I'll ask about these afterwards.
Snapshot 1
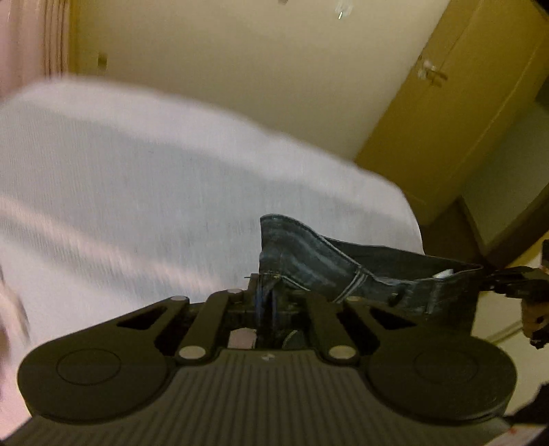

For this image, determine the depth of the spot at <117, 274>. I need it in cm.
31.8 cm.

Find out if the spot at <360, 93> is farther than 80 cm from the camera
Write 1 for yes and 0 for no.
1

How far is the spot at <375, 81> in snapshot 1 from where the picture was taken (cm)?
103.5 cm.

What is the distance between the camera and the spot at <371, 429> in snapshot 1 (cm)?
3.7 cm.

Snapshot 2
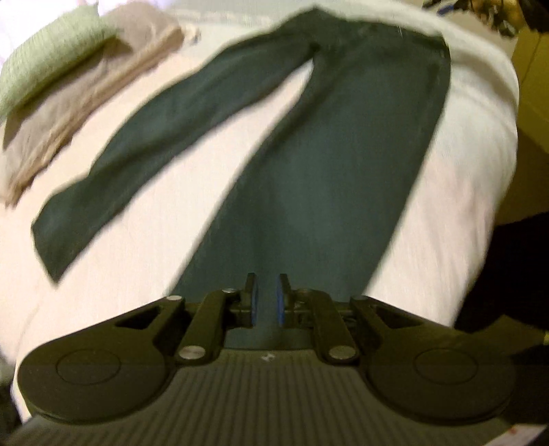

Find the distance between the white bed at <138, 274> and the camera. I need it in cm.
30.2 cm.

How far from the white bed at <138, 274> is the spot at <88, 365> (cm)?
28.8 cm.

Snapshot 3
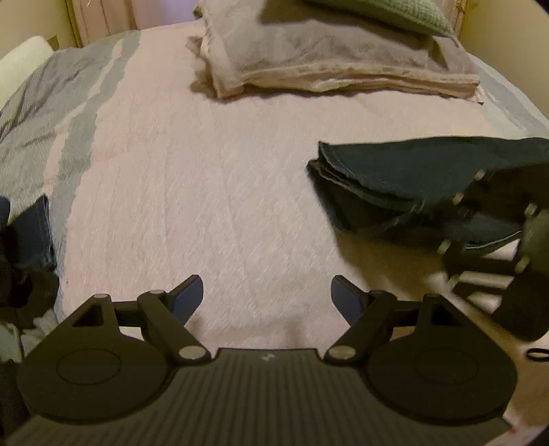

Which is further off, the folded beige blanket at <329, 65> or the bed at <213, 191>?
The folded beige blanket.

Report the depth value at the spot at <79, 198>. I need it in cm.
25.8 cm.

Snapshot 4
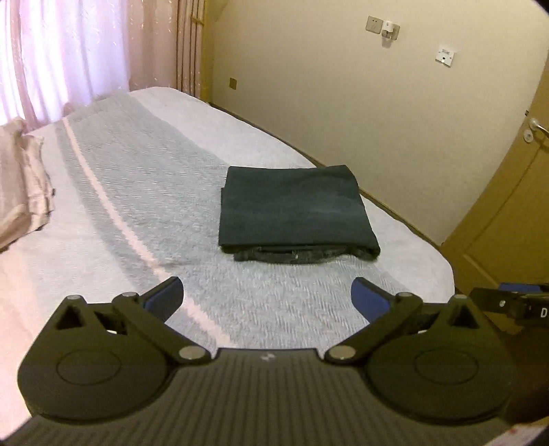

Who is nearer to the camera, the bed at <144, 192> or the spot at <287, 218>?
The spot at <287, 218>.

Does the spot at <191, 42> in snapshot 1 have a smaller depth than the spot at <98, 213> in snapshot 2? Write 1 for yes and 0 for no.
0

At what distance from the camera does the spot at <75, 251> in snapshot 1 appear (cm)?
30.7 cm.

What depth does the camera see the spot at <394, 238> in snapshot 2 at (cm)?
26.5 cm.

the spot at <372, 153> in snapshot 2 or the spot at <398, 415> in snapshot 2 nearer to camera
The spot at <398, 415> in snapshot 2.

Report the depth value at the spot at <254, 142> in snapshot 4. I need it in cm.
73.2 cm.

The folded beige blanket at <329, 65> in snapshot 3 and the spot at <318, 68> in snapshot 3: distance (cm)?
2.1 cm.

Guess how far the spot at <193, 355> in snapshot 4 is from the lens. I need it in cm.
6.2 cm.

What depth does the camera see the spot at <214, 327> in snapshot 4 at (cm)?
39.2 cm.

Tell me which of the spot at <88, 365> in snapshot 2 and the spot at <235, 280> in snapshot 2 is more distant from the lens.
The spot at <235, 280> in snapshot 2.

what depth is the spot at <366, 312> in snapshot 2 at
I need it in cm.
8.4 cm.

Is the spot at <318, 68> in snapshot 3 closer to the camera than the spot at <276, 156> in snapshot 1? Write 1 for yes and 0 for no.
1

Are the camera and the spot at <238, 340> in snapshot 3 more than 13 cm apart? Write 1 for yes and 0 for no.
1

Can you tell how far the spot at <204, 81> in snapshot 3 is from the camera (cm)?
40.2 cm.

